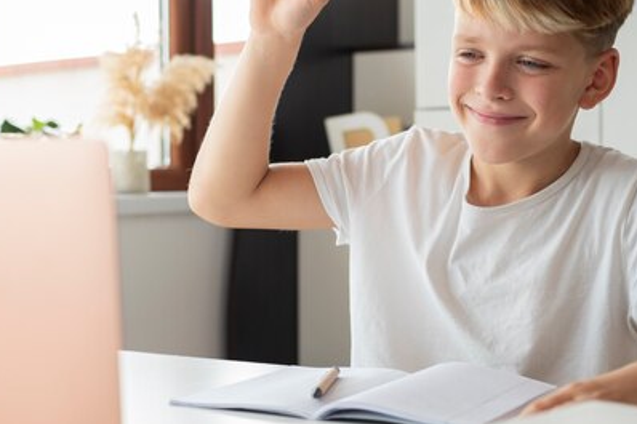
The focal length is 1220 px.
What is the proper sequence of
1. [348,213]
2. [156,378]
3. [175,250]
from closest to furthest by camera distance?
[156,378], [348,213], [175,250]

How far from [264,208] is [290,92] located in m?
1.96

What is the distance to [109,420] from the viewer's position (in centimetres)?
64

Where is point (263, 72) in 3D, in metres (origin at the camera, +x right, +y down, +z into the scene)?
(-0.06, -0.16, 1.43)

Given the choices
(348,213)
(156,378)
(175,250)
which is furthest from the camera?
(175,250)

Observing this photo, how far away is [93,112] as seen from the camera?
3.18 metres

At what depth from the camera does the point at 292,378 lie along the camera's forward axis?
122cm

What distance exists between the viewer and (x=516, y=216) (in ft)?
4.66

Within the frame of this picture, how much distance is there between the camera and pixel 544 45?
1332mm

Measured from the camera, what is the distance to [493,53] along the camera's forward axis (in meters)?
1.34

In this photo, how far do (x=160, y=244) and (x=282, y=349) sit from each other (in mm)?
534

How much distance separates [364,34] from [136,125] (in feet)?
2.42

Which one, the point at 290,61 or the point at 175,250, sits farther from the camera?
the point at 175,250

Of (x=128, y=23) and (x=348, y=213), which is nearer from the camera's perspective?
(x=348, y=213)

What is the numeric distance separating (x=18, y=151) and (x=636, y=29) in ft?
7.43

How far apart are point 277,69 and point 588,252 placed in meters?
0.41

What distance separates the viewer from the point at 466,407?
1.03m

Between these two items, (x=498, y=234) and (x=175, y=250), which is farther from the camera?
(x=175, y=250)

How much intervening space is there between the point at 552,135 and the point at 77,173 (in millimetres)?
840

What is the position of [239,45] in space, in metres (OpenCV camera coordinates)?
(-0.24, -0.50, 3.62)

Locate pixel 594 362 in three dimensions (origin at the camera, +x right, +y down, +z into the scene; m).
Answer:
(0.31, 0.17, 1.39)

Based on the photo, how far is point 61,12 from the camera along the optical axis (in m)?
3.12

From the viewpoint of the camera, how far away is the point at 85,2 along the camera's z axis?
3.19m
